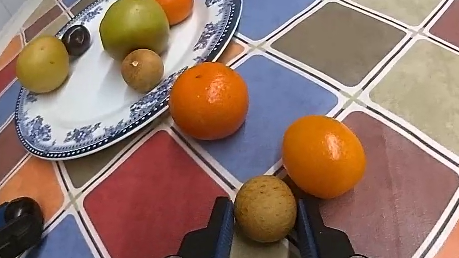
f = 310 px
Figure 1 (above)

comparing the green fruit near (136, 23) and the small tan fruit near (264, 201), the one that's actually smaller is the small tan fruit.
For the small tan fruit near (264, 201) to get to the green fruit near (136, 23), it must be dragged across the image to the left.
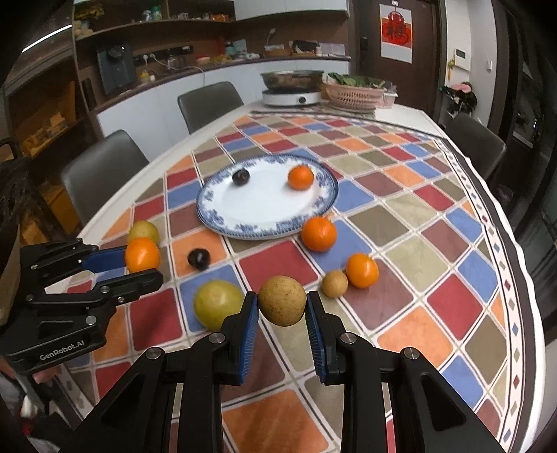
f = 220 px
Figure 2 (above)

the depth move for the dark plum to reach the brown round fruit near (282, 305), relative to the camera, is closer
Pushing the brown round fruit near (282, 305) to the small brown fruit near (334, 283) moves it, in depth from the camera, farther
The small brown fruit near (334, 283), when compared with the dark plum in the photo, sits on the right.
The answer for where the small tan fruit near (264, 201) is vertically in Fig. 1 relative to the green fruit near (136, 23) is down.
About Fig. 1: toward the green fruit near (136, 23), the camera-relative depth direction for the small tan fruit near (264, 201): farther
